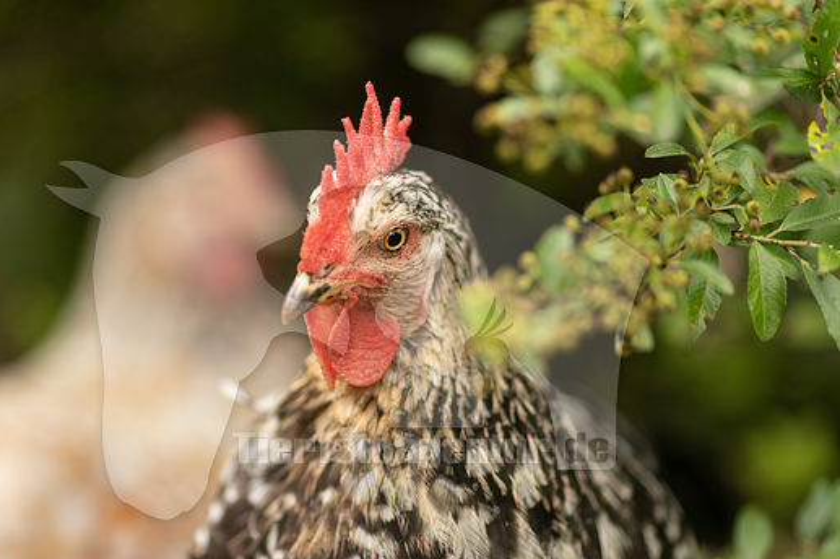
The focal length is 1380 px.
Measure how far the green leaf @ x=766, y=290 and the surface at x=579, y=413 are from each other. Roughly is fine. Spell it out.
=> Eleven centimetres.
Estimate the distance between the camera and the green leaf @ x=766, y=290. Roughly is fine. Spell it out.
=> Fifty centimetres.
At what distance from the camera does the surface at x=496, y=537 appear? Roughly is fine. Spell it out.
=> Fifty-four centimetres.
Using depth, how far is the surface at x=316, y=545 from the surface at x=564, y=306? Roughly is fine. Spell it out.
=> Fourteen centimetres.
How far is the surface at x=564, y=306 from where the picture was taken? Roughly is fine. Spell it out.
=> Fifty-seven centimetres.
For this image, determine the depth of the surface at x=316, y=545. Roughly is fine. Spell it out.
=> Fifty-four centimetres.
